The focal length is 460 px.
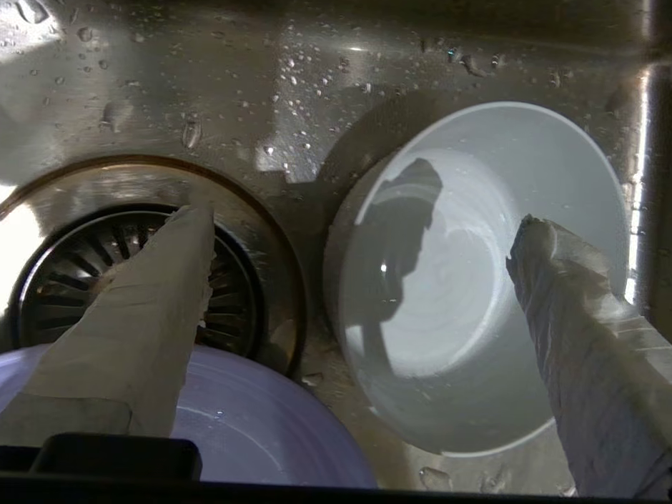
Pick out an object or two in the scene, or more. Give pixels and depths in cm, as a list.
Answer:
- drain strainer (72, 289): 15.4 cm
- white mug (475, 281): 20.0 cm

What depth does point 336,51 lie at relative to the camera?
6.96 inches

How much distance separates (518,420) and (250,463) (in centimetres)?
10.3

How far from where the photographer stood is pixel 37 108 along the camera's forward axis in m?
0.137

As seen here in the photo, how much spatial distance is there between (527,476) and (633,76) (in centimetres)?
19.5

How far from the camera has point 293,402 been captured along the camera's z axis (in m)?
0.157

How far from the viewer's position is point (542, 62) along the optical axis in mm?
203

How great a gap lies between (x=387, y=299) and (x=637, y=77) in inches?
6.20

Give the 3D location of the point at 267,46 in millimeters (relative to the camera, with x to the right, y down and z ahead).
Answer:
(-25, -75, 168)

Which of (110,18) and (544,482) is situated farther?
(544,482)

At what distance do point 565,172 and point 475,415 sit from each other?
0.102 meters

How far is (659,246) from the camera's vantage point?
22.2 centimetres

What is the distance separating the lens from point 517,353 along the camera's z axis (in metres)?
0.201

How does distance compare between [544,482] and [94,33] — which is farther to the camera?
[544,482]

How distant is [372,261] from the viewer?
18.3 centimetres

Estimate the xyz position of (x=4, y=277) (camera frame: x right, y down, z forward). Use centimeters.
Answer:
(-10.6, 0.8, 14.2)

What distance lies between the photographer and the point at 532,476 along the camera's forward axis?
0.223 m
